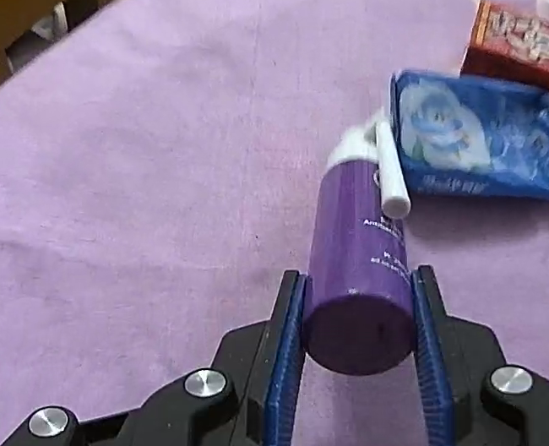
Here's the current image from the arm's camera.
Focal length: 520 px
**Check: point x=112, y=85 nearer than 10 centimetres to camera? Format: JSON**
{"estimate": false}

**Would you say point x=421, y=76 is behind point x=149, y=443, depth-wise, from the camera's view? Format: JSON**
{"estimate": true}

**Checking: how far is point x=485, y=239 from my camera right now (centimeters)? Format: JSON**
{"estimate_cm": 18.5}

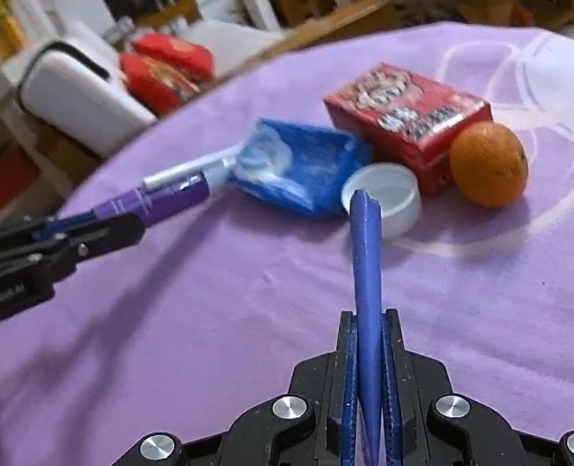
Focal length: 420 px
**Check: point x=417, y=4 nearer than 100 centimetres to camera? Format: JSON**
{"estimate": false}

**Would you say point x=355, y=28 is behind point x=528, y=353, depth-wise, from the camera's view? Format: JSON**
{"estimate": true}

**Checking: how far is point x=397, y=429 from my camera right now (centimeters)? Format: JSON**
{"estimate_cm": 8.0}

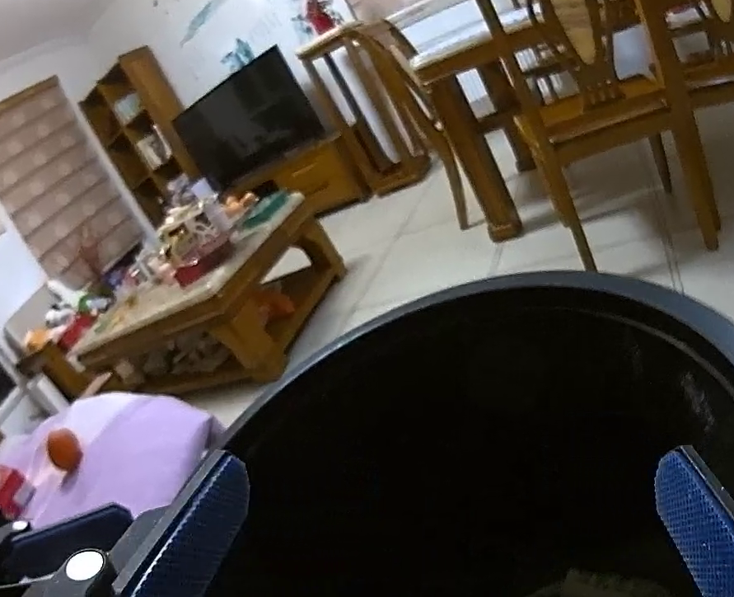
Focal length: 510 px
**Check: point x=427, y=169 nearer than 200 centimetres to camera? Format: JSON**
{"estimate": false}

**Would you say point x=67, y=281 is behind point x=648, y=359, depth-wise, from the camera's view? Format: JSON**
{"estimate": true}

**Checking: how far is point x=216, y=535 from my camera right now (centimeters)? Format: JSON**
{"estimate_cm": 9.4}

